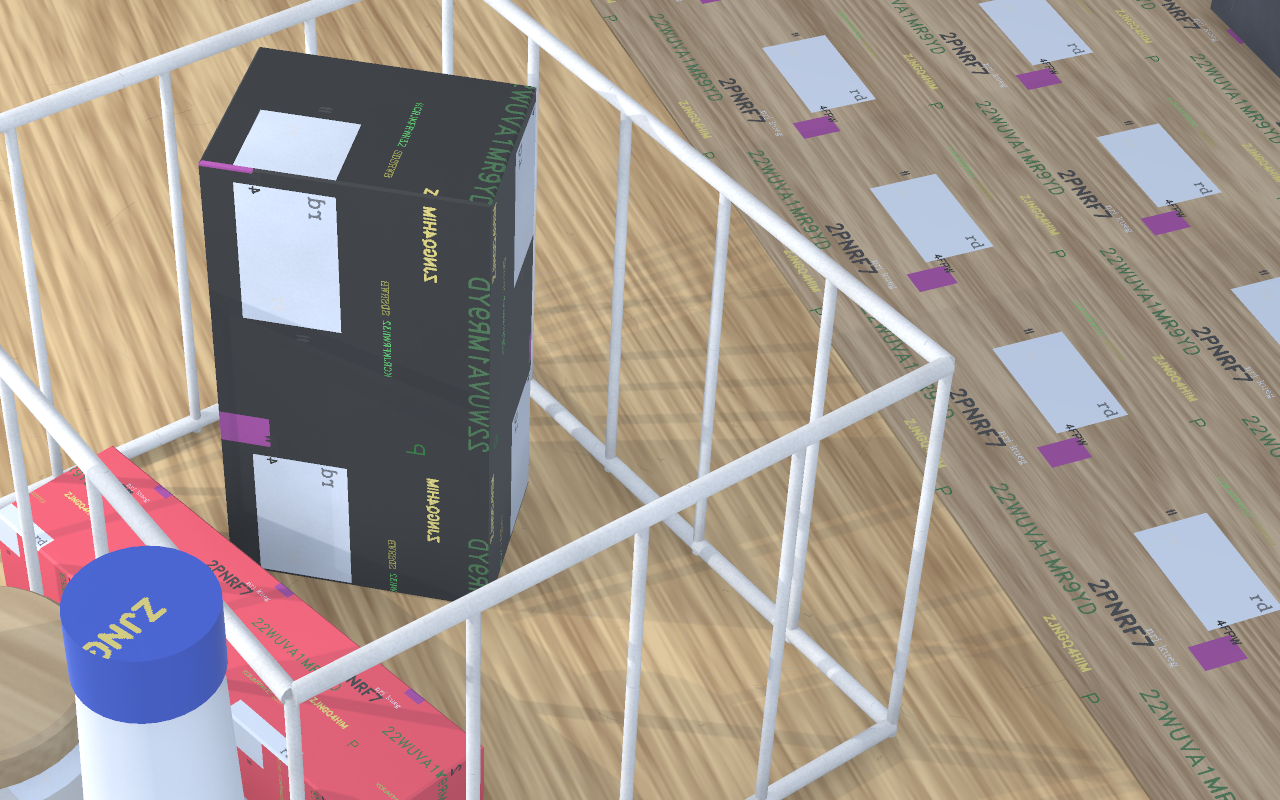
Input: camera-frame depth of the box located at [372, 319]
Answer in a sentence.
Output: The camera sees the box located at [372, 319] at a depth of 846mm.
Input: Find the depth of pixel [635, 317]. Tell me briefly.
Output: From the lens, pixel [635, 317] is about 1041mm away.
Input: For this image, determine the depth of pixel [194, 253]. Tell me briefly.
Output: In this image, the depth of pixel [194, 253] is roughly 1059mm.
